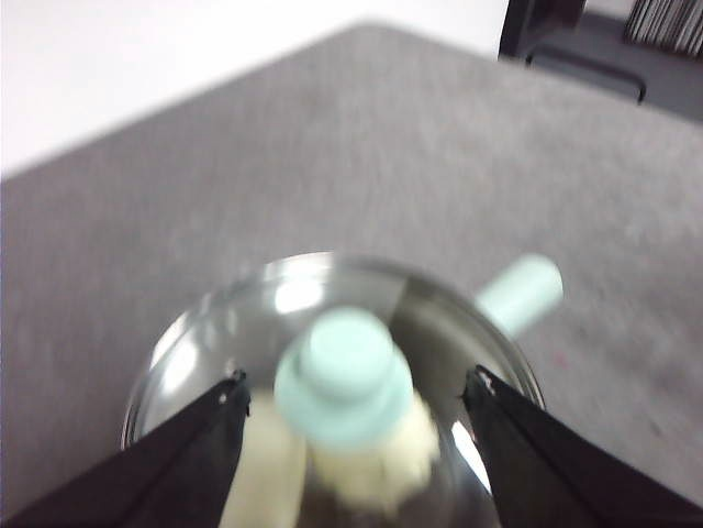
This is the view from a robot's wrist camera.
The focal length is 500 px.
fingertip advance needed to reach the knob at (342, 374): 0.022m
